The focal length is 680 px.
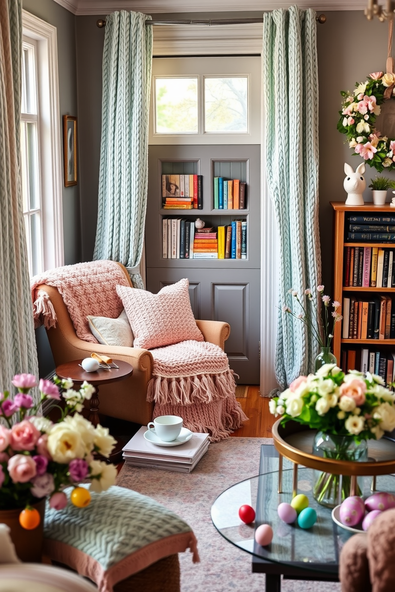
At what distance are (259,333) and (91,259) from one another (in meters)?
1.24

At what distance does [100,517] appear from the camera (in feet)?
6.25

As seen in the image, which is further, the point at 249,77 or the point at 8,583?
the point at 249,77

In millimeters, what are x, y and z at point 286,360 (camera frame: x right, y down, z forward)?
(563, 405, 4281)

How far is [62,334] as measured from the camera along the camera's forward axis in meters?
3.60

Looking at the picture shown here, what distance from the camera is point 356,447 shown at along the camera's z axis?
2.13 m

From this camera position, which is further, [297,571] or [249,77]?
[249,77]

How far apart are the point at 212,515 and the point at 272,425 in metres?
1.78

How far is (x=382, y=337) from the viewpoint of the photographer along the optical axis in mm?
4168

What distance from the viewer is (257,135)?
4.45 meters

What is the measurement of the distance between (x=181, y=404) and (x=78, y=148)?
6.32ft

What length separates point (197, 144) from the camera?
4.51 metres

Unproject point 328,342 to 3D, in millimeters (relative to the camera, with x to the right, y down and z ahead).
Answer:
(779, 276, 4051)

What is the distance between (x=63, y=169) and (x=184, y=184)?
2.76 ft

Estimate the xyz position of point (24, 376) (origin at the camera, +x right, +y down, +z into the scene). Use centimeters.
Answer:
(-45, 21, 176)

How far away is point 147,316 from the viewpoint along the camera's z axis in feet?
12.6

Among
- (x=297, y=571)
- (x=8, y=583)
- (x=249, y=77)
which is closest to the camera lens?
(x=8, y=583)

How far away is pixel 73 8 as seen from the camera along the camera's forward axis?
421 centimetres

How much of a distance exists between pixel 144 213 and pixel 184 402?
4.53 feet

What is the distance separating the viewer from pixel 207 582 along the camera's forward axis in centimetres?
242

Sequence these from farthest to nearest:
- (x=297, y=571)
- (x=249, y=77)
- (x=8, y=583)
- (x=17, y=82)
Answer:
(x=249, y=77) > (x=17, y=82) > (x=297, y=571) > (x=8, y=583)

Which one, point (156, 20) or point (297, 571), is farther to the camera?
point (156, 20)

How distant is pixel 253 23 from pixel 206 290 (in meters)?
1.72
